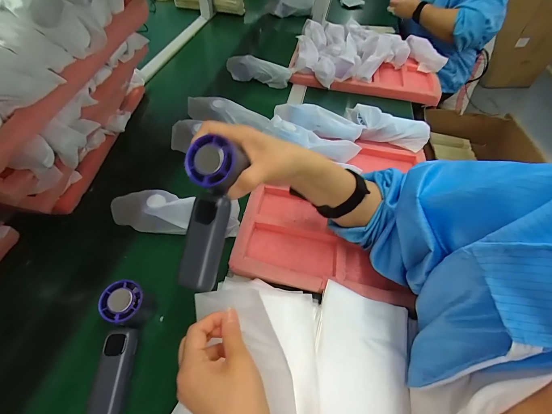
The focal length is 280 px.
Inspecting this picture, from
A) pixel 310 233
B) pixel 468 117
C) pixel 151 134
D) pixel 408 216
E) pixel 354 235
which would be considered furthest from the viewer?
pixel 468 117

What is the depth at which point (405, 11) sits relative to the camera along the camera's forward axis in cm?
115.5

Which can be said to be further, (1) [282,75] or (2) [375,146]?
(1) [282,75]

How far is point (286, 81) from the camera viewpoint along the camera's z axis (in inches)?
31.50

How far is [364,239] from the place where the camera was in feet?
1.321

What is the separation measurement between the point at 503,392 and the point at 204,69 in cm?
137.6

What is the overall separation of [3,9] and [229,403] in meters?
0.576

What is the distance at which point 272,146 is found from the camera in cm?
30.8

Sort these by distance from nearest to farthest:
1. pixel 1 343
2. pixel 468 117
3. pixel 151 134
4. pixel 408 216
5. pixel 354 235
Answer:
pixel 408 216 < pixel 354 235 < pixel 1 343 < pixel 151 134 < pixel 468 117

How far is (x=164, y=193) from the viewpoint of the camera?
47.8cm

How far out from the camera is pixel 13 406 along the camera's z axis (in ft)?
1.646

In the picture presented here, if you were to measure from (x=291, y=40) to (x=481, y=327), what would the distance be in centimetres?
134.7

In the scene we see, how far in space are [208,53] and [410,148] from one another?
100.5 cm

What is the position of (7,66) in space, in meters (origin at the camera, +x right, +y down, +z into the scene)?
(-0.345, -0.181, 0.364)

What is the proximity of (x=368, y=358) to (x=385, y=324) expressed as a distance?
5.4cm

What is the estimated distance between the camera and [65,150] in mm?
433

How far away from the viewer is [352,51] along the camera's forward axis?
813mm

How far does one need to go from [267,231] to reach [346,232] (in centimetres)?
13.5

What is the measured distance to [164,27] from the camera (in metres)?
1.174

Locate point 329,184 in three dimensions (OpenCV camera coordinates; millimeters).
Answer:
(69, -28, 365)

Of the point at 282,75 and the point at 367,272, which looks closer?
the point at 367,272

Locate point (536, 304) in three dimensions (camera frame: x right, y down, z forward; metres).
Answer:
(0.169, 0.063, 0.184)

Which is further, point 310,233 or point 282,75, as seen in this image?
point 282,75
